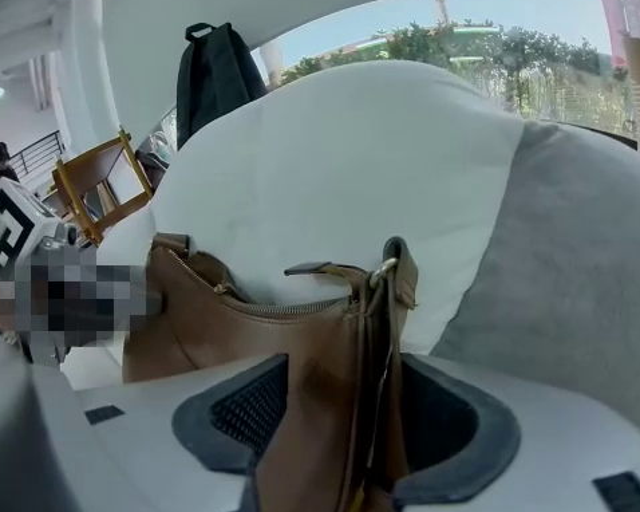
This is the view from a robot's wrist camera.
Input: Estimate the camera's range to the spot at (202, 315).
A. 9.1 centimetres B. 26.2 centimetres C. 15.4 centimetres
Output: C
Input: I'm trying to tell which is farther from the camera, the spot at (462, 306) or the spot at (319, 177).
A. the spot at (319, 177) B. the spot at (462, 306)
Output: A
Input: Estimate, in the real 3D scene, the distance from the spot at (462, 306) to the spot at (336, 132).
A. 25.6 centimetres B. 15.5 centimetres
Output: B
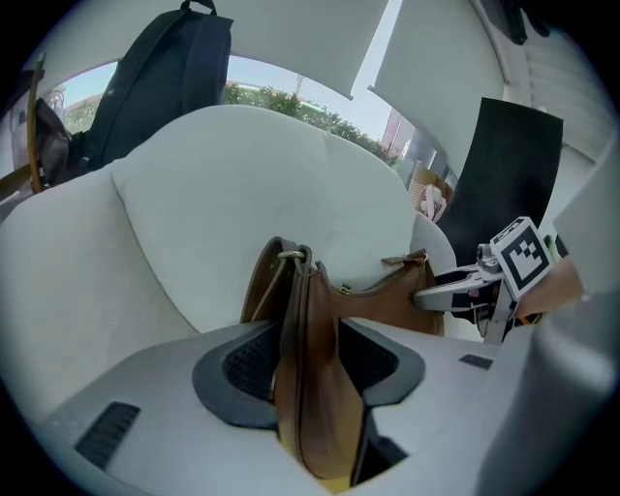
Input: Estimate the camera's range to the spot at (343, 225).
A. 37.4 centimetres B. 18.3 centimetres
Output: B
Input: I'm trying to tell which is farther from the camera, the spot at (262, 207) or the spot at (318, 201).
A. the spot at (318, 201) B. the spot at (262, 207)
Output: A
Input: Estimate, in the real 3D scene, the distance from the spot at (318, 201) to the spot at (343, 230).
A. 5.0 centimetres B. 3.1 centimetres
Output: A
